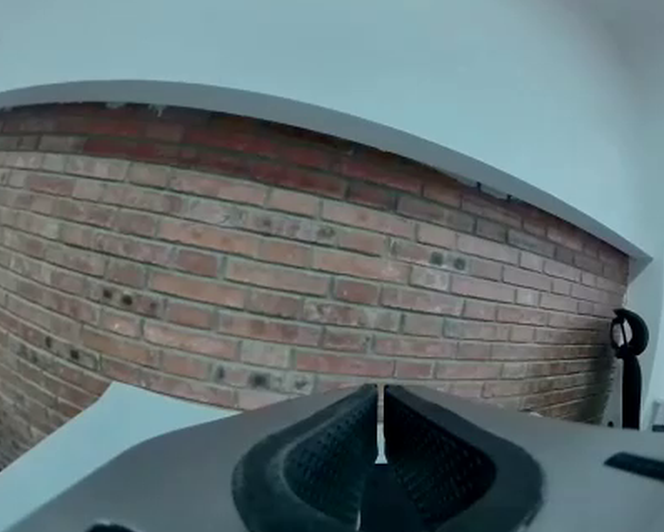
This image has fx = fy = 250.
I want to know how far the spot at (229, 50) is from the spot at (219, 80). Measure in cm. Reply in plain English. In the real scene, the spot at (229, 50) and the spot at (219, 80) are separated by 8.0 centimetres, point to point.
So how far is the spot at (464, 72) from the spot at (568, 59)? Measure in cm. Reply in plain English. The actual distance between the spot at (464, 72) and the spot at (568, 59) is close to 65.7 centimetres.
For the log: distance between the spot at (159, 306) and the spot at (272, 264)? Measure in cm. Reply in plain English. The distance separating the spot at (159, 306) and the spot at (272, 264) is roughly 27.4 centimetres.
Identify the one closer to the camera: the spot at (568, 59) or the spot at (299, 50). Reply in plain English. In this photo, of the spot at (568, 59) and the spot at (299, 50), the one closer to the camera is the spot at (299, 50).
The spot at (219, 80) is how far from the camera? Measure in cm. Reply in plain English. In camera coordinates, the spot at (219, 80) has a depth of 41.0 centimetres.
